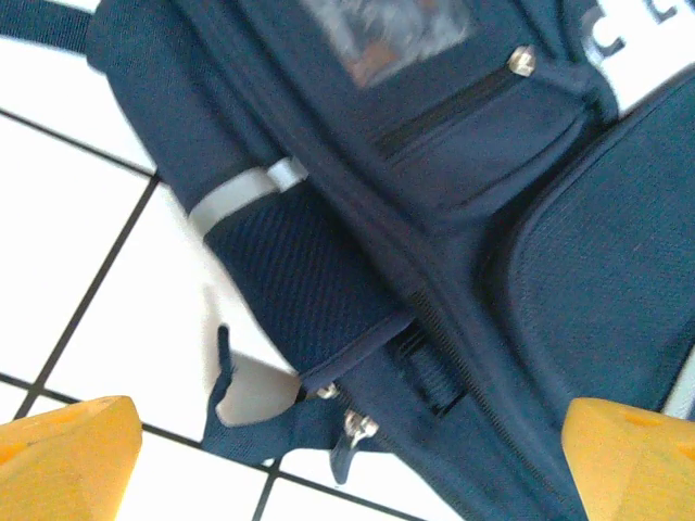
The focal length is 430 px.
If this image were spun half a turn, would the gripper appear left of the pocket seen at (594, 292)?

no

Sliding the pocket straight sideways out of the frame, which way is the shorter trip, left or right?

right

